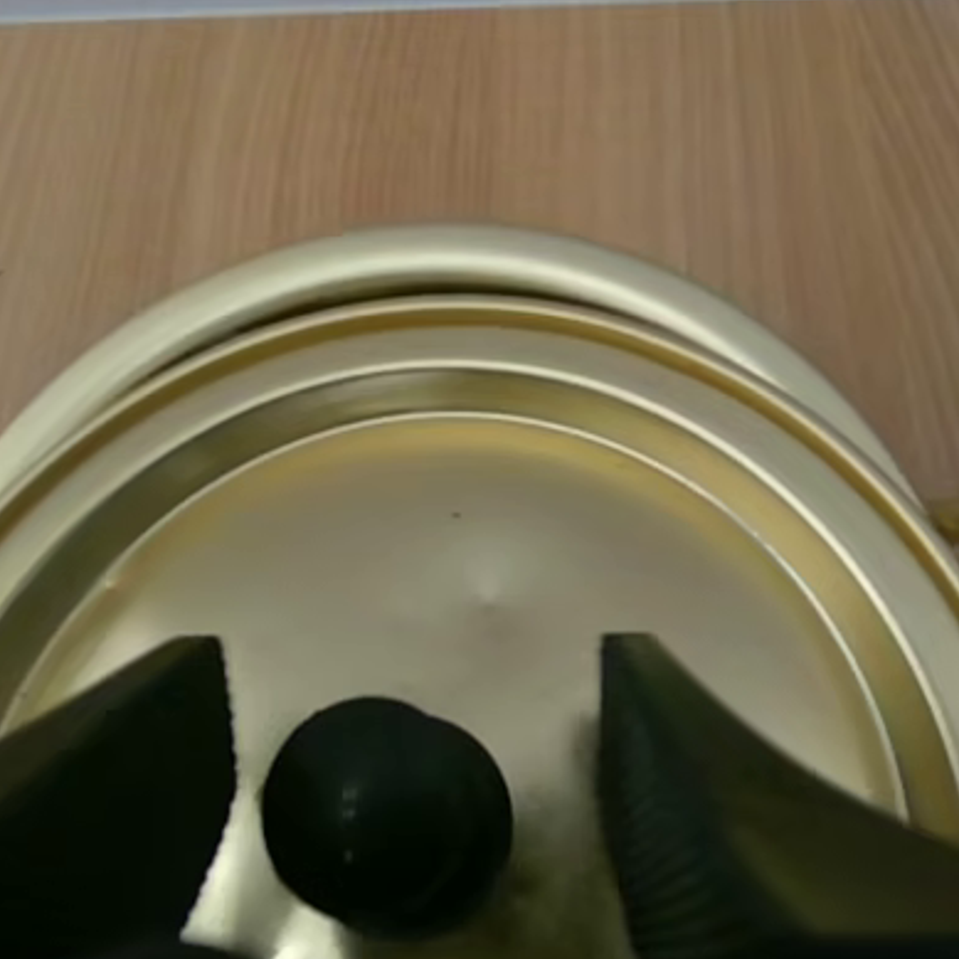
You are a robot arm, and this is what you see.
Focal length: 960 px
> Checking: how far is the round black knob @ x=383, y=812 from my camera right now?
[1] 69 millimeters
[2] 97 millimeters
[2] 97 millimeters
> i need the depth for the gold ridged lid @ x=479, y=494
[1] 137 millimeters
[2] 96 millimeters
[1] 137 millimeters
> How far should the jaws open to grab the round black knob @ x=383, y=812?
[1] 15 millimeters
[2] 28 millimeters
[2] 28 millimeters
